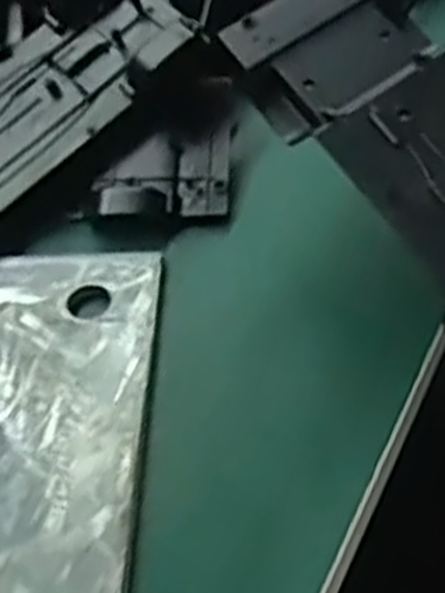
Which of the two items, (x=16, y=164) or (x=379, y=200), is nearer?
(x=379, y=200)

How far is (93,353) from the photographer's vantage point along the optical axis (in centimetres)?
41.6

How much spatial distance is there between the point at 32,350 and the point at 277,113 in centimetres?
13.9

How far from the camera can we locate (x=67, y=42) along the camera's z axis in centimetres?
49.0

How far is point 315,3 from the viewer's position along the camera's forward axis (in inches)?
16.87

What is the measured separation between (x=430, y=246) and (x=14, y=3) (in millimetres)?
258

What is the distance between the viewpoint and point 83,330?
1.393 ft

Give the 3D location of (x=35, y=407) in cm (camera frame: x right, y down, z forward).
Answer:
(-7.1, 4.2, 40.2)

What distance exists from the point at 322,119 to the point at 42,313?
0.142 metres

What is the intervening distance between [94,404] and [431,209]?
0.487ft

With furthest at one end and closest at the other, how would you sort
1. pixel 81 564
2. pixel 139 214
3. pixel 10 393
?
pixel 139 214, pixel 10 393, pixel 81 564

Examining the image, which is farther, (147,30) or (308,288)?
(147,30)

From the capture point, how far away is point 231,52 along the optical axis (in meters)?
0.423

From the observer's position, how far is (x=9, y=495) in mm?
380

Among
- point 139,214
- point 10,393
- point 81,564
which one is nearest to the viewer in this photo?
point 81,564

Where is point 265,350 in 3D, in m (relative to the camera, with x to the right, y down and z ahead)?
(0.018, 0.022, 0.425)

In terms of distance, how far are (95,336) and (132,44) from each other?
0.492ft

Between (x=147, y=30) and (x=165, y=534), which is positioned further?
(x=147, y=30)

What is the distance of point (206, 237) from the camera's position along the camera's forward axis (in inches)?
18.19

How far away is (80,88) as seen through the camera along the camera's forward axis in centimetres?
47.7

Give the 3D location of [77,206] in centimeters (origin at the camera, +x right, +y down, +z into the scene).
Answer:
(-6.6, -4.2, 47.0)

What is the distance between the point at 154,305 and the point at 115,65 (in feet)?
0.413

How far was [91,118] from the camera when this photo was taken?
46.4 centimetres
